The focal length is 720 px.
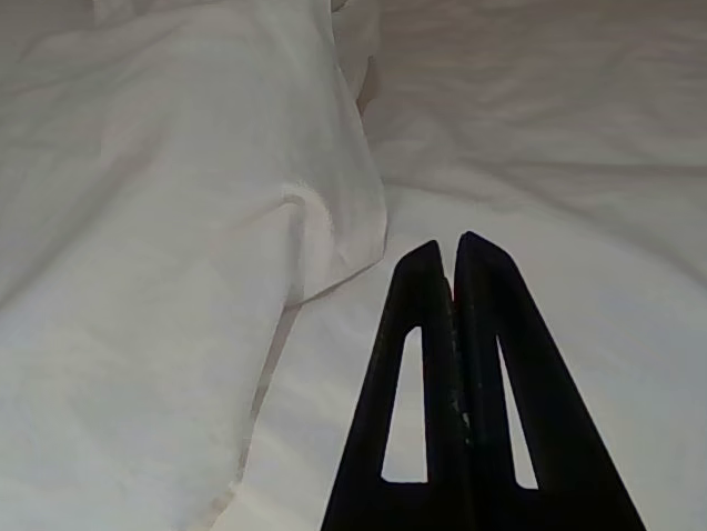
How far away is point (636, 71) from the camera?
50.4 cm

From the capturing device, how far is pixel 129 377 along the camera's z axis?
0.35m

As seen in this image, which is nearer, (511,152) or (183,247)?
(183,247)

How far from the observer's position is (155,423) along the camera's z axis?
1.178 feet

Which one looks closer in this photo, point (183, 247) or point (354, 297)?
point (183, 247)

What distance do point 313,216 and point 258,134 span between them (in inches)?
1.89

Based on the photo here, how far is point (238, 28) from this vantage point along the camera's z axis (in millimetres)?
352

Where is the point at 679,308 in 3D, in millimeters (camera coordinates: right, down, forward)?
(171, 22, 364)

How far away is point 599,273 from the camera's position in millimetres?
380

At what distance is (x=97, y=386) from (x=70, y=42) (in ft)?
0.66

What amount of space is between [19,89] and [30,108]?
2.6 centimetres

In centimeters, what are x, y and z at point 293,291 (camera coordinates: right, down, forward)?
(-3.0, 1.4, 38.4)

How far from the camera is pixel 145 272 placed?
34.4cm

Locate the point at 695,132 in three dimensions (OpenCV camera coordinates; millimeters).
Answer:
(218, -84, 447)

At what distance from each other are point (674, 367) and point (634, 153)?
14.8cm

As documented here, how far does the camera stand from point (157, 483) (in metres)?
0.36

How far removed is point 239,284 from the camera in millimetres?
354

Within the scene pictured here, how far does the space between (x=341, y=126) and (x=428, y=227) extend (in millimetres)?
83

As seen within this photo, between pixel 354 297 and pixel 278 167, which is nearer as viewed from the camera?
pixel 278 167

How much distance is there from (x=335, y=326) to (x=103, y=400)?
0.12 metres

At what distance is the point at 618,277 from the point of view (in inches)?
14.82
